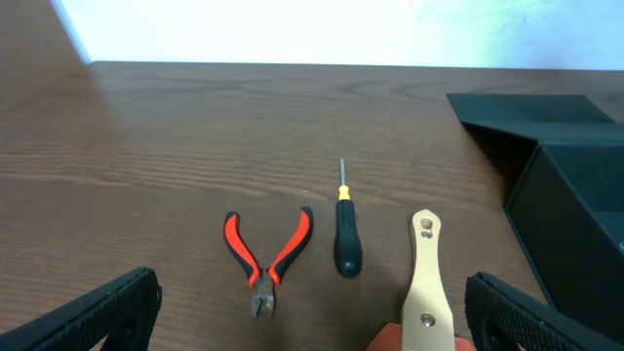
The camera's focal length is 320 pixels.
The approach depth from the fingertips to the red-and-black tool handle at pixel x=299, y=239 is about 15.9 cm.
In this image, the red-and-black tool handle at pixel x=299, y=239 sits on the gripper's left.
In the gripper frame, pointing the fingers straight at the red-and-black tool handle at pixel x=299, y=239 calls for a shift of 1.2 cm to the left and 10.3 cm down.
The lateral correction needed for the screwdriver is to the right.
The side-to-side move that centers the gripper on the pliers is 3.9 cm to the left.
